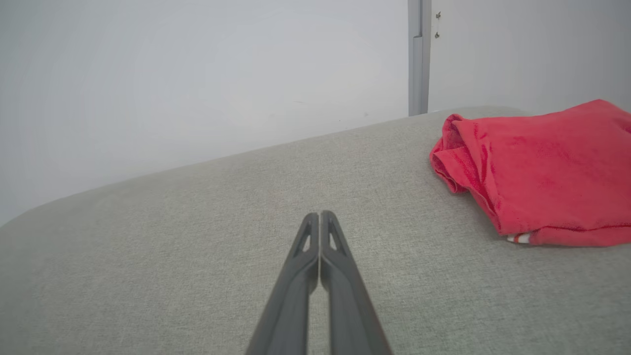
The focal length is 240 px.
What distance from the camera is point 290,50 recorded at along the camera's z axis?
1.749 ft

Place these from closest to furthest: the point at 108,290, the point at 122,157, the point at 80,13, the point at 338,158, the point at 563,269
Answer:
the point at 563,269
the point at 108,290
the point at 338,158
the point at 80,13
the point at 122,157

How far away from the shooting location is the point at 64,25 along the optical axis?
0.464m

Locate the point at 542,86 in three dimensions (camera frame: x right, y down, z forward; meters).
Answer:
(0.640, -0.253, 0.653)

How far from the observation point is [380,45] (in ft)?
1.782

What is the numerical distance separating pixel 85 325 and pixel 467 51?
84.7cm

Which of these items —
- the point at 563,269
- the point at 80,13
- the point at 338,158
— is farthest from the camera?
the point at 80,13

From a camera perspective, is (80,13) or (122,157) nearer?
(80,13)

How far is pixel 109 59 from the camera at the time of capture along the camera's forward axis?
1.668 feet

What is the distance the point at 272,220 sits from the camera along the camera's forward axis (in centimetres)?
27.0

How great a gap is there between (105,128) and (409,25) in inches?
30.13

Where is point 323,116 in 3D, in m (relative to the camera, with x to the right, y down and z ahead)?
(0.024, -0.154, 0.620)

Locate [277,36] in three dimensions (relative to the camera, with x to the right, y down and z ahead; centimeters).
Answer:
(-7.9, -30.0, 51.7)

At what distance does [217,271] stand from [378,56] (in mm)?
548

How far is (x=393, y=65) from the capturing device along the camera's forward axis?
570 mm

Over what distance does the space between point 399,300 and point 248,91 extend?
1.766ft

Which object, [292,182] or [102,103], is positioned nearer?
[292,182]

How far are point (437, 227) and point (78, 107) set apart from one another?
0.783 meters

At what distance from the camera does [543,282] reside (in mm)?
164

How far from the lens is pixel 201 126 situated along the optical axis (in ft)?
1.997

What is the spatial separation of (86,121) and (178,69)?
0.279 m

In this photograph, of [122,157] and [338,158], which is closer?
[338,158]

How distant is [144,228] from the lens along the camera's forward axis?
1.034 feet
